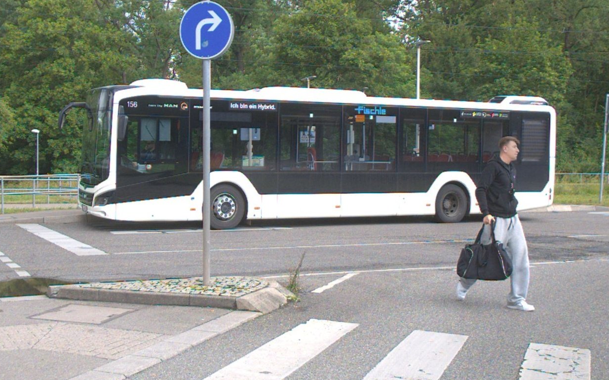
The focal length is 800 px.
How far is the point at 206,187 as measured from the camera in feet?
55.1

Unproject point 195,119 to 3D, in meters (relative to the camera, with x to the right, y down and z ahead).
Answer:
(-2.29, -1.43, 16.65)

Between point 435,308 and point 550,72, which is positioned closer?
point 435,308

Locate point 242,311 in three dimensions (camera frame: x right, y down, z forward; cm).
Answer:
(-63, 119, 817)

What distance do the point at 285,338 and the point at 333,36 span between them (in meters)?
39.3

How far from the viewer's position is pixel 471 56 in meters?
68.2

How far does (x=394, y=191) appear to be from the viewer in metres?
18.9

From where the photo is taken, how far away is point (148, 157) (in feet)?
54.4

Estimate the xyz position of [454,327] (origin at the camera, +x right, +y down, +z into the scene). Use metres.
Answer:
(1.40, 1.22, 7.60)

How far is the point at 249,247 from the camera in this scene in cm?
1372

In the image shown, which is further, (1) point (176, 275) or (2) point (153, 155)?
(2) point (153, 155)

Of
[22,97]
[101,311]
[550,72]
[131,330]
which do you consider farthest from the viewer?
[22,97]

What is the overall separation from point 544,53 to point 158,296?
164 ft

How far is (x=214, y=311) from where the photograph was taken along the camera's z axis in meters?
7.98

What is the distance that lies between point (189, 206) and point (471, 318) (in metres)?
9.58

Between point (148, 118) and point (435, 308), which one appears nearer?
point (435, 308)

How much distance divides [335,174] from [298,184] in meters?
0.96

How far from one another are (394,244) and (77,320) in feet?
26.9

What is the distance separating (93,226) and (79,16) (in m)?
50.9

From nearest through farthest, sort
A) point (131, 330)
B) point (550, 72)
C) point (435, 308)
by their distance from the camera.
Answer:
1. point (131, 330)
2. point (435, 308)
3. point (550, 72)

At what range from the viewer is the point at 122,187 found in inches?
625

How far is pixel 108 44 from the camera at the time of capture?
5798 cm

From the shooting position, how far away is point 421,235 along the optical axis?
16571 mm
